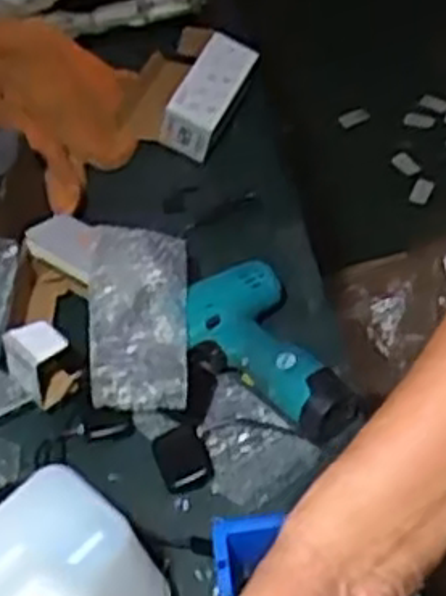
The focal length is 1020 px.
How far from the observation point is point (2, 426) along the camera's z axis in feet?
2.985

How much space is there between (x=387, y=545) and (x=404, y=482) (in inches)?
1.10

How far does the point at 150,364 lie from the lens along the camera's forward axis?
89.6 centimetres

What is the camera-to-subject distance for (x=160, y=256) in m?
0.948

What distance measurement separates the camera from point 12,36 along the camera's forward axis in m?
1.159

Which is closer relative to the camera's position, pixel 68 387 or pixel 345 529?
pixel 345 529

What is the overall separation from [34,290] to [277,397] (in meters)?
0.289

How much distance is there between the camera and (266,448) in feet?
2.893

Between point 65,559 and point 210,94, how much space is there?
60.6cm

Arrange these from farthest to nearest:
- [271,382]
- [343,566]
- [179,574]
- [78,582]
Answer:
[271,382], [179,574], [78,582], [343,566]

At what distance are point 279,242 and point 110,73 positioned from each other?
327mm

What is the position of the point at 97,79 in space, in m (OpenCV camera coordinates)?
(-0.139, -0.243, 1.203)

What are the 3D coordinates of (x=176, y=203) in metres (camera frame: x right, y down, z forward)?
(-0.049, -0.099, 1.121)

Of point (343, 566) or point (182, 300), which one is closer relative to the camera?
point (343, 566)

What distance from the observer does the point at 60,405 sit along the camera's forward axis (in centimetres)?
91.1

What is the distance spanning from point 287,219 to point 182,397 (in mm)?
244

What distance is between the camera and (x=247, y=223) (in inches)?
41.64

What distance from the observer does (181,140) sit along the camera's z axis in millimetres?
1134

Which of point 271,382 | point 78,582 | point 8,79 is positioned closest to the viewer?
point 78,582

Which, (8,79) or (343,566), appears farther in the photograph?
(8,79)

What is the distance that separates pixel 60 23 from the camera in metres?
1.229

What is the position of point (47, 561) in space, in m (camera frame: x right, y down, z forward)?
(-0.119, 0.178, 0.685)

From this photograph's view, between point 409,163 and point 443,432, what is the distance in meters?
1.859
